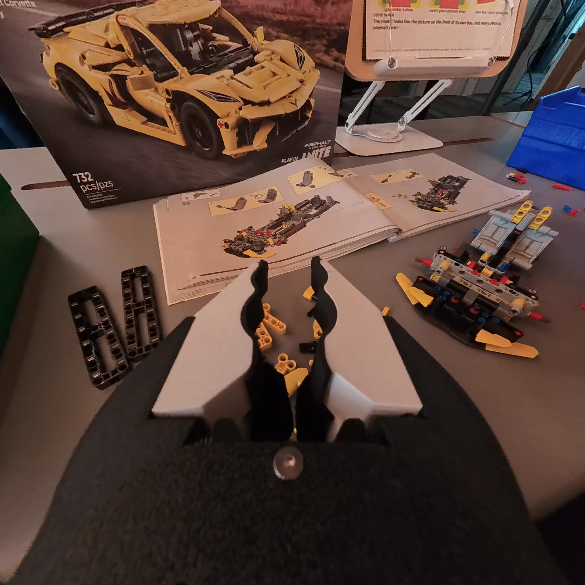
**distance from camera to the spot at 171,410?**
Its depth is about 6.3 centimetres.

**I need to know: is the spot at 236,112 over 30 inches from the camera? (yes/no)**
No.

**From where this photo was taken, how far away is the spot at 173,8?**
I'd say 24.2 centimetres.

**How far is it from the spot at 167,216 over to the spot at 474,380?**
36.9 centimetres or so.

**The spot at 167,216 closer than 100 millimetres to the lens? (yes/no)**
No.

